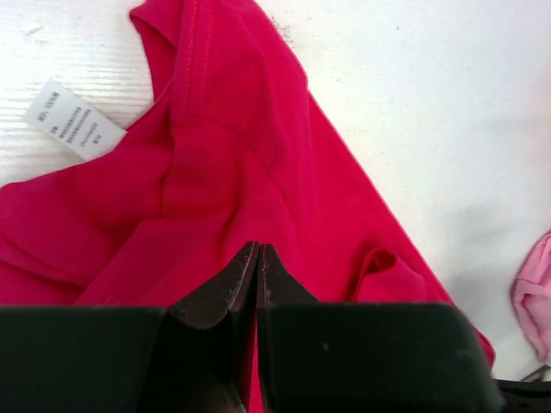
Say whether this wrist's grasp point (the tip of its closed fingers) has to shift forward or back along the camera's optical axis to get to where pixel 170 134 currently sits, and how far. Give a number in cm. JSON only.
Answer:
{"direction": "forward", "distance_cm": 4.4}

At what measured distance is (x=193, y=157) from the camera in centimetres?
19.6

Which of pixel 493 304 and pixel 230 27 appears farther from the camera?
pixel 493 304

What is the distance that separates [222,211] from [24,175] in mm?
105

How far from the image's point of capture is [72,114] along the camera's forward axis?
0.563 feet

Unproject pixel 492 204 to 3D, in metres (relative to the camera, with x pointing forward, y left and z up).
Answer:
(0.371, -0.245, 0.008)

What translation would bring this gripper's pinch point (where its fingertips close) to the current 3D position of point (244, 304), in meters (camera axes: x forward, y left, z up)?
(-0.067, 0.001, -0.006)

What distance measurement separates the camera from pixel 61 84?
0.549ft

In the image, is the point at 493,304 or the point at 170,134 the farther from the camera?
the point at 493,304

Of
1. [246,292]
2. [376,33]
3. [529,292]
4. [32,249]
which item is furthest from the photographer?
[529,292]

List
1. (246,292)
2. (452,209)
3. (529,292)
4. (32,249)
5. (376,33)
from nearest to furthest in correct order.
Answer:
(246,292), (32,249), (376,33), (452,209), (529,292)

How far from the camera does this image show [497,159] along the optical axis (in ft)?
1.179

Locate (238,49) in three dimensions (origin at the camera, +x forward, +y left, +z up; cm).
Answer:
(19.3, 1.9, 9.4)

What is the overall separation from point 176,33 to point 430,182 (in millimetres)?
251

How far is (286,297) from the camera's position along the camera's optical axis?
8.7 centimetres

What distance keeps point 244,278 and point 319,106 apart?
17.3 centimetres

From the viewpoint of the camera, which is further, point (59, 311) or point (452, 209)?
point (452, 209)

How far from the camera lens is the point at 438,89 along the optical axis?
296 mm

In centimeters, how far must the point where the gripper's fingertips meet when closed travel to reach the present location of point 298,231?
10.1

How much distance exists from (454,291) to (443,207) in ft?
0.342

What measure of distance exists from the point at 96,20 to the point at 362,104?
7.20 inches

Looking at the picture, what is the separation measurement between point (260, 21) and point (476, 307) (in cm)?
39.5

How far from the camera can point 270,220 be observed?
22.7 centimetres

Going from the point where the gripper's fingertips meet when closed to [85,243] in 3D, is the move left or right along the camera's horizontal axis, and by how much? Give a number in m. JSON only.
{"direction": "left", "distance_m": 0.095}

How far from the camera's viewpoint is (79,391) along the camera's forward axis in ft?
0.097

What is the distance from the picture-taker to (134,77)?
0.182 meters

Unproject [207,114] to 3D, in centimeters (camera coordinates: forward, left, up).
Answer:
(19.8, 3.8, 5.7)
